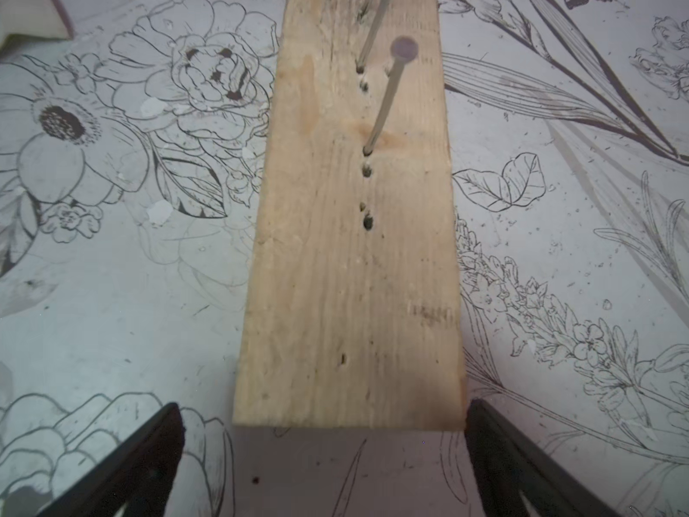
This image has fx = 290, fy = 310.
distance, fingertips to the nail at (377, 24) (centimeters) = 15.7
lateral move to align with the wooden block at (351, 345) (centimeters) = right 0.8
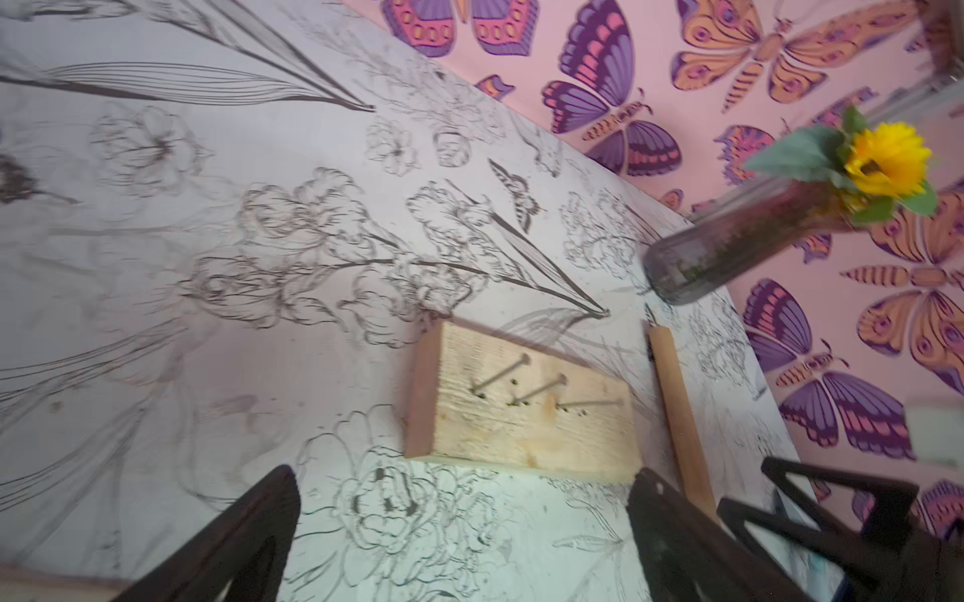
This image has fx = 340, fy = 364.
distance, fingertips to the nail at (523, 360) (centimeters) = 16.7
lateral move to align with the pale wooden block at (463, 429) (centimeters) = left 0.2
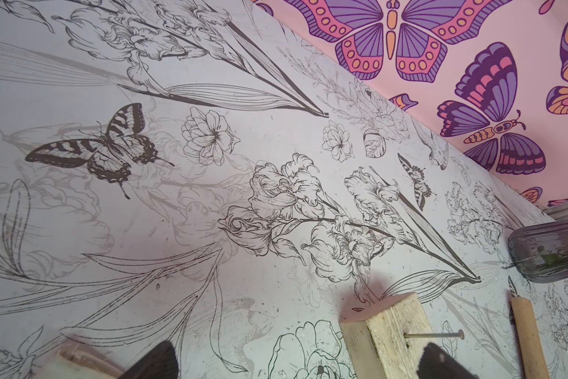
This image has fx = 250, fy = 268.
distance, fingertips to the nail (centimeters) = 17.8
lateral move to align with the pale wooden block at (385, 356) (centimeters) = right 7.4
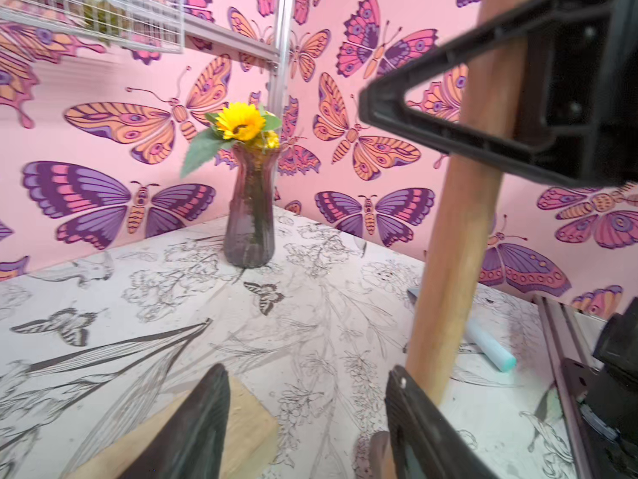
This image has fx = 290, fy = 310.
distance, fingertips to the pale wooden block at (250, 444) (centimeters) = 19.3
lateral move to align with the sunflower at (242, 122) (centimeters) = left 10.4
